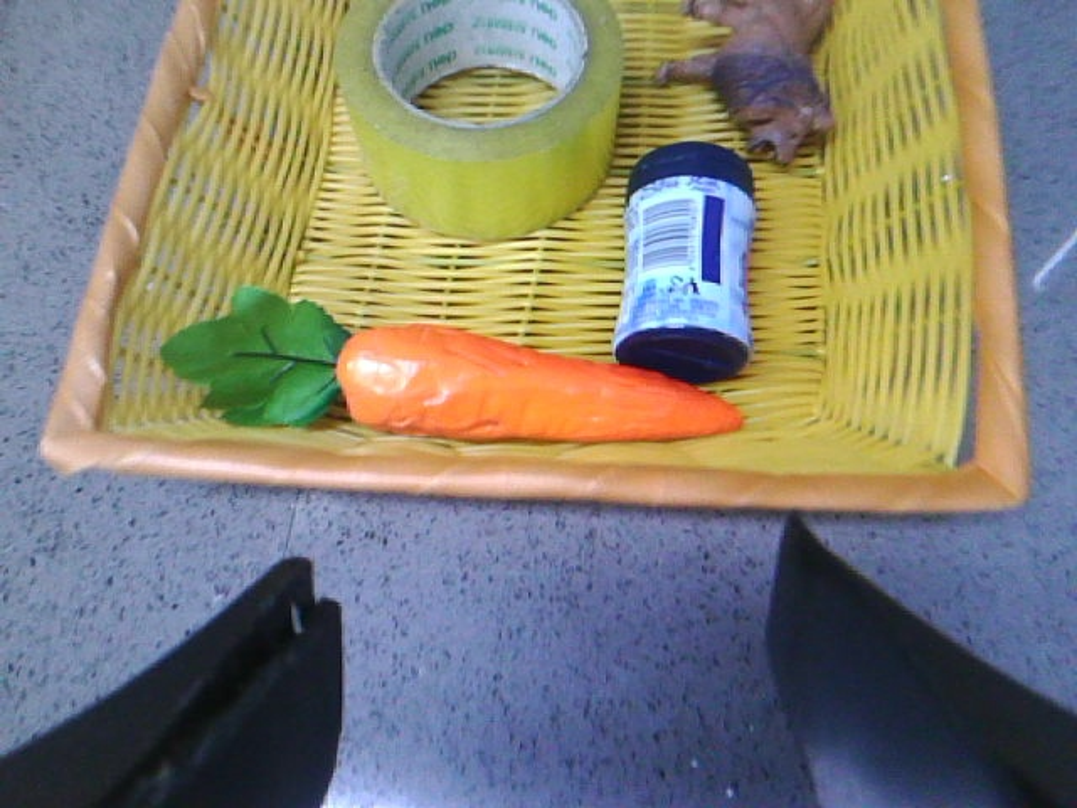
To fit around the carrot @ (413,379), the fingers should spread 3cm.
The longest side of the carrot @ (413,379) is approximately 14cm.
In reality, the green leaf @ (263,357) is 5cm wide.
